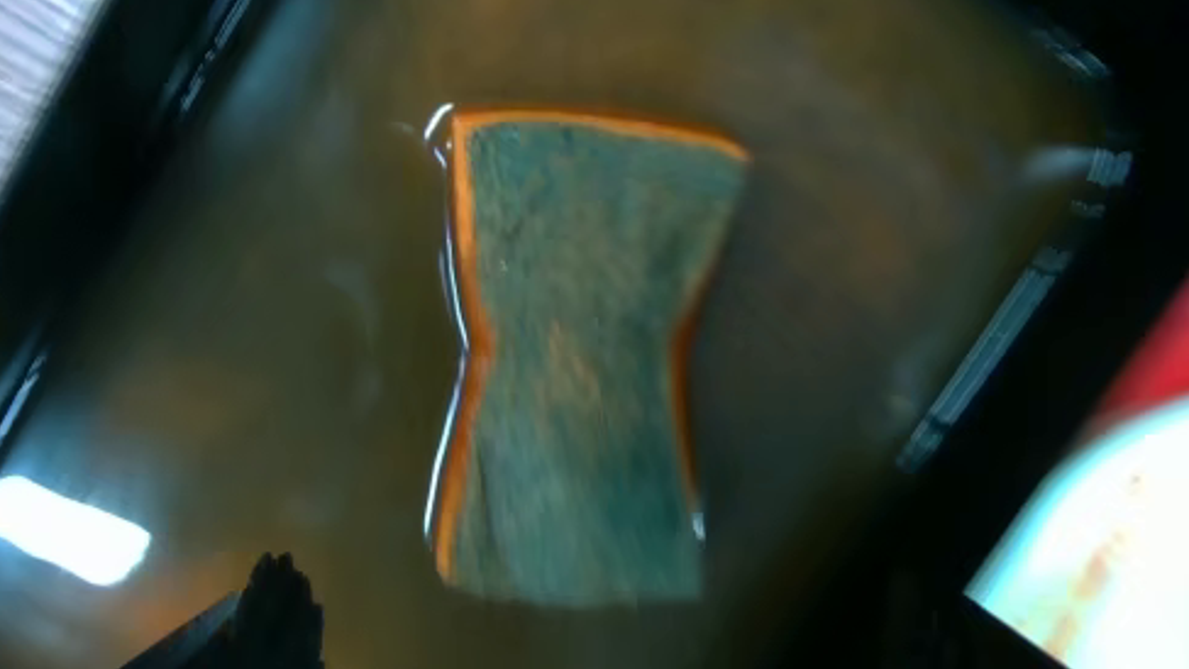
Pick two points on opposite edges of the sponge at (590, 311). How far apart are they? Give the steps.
Real span ≈ 9.6 cm
Edge pixels: (575, 606), (600, 119)
Apparent span = √((600 − 575)² + (606 − 119)²) = 488 px
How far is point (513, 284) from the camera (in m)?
0.14
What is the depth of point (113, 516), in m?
0.17
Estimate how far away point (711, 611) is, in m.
0.20
